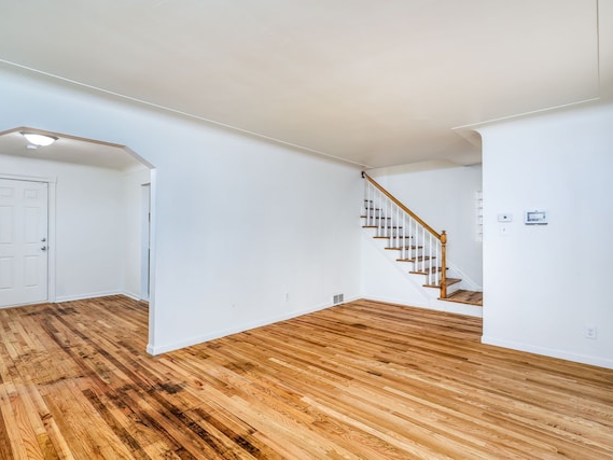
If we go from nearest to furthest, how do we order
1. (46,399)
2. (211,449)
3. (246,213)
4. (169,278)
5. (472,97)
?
(211,449), (46,399), (472,97), (169,278), (246,213)

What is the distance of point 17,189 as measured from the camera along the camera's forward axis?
539 centimetres

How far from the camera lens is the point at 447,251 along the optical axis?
6340 millimetres

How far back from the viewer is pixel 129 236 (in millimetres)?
6502

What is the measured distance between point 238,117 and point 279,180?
4.69ft

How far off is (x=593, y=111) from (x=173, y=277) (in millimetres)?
4635

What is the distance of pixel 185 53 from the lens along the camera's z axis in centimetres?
221

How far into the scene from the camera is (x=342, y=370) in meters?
3.13

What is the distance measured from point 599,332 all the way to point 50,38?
204 inches

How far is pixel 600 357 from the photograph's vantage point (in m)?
3.30

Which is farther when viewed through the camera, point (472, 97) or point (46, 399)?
point (472, 97)

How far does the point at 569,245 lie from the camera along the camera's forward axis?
3473 mm

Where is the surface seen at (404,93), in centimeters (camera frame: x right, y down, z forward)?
(86, -120, 290)

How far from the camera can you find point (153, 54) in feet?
7.29

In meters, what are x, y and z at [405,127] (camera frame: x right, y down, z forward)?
(1.17, -1.21, 3.90)

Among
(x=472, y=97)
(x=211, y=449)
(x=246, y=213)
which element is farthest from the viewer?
(x=246, y=213)

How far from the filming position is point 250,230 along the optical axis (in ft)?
14.5

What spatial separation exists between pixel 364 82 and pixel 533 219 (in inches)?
98.1

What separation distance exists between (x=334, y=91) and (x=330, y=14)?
3.35ft

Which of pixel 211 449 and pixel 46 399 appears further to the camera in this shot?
pixel 46 399

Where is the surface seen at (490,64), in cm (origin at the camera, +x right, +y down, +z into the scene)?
(134, -121, 242)

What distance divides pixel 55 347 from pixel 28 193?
11.0 feet

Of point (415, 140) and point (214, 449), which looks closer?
point (214, 449)
